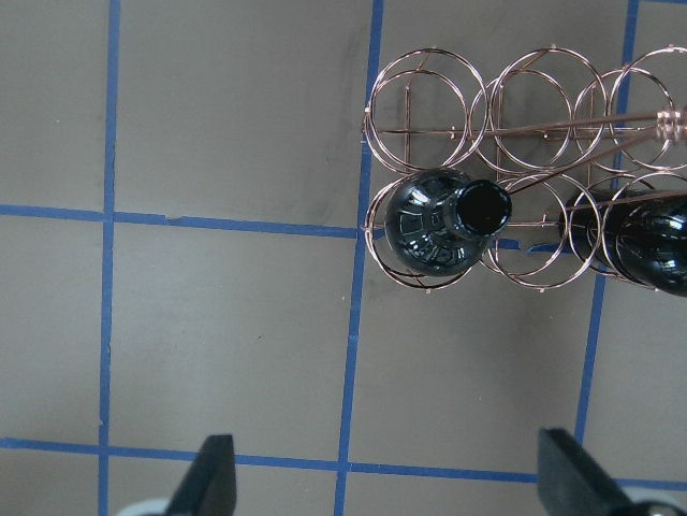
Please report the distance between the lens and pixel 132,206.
47.9 cm
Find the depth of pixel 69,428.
50.5 cm
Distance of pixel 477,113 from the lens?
47.2 cm
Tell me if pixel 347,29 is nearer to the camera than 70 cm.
Yes
